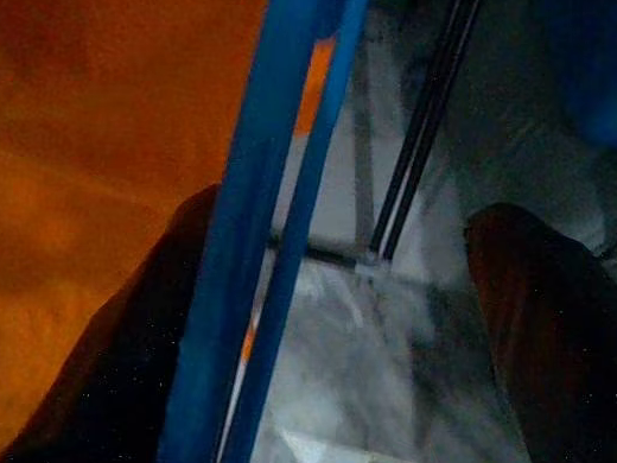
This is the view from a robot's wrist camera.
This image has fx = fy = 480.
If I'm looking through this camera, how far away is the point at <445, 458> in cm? 66.2 centimetres.
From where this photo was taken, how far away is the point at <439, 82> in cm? 58.3 centimetres.
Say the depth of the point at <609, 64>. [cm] 42.1 centimetres.
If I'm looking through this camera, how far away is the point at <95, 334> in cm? 6.7 centimetres.
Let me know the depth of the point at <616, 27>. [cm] 41.2 centimetres.
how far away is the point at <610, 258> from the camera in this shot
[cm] 44.2 centimetres.
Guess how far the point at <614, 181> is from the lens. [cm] 43.4 centimetres.
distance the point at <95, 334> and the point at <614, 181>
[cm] 48.4 centimetres.
